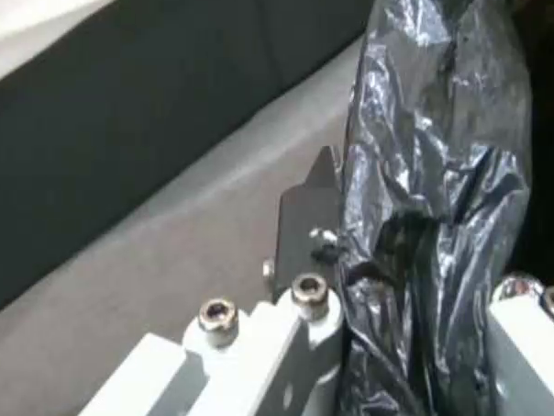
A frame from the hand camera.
So how far away from us is the surface at x=245, y=121 in this picture? I need it in cm.
35 cm

Check whether the distance from the camera to the surface at x=113, y=241 is below 10 cm.
No

How far off is the surface at x=103, y=69 from the surface at x=125, y=171? I need it in cm.
6 cm

How far does the surface at x=206, y=167 lie from the point of view of this shot? I need it in cm.
34 cm

Distance of the surface at x=77, y=69 from the lens? I need it in cm.
27 cm

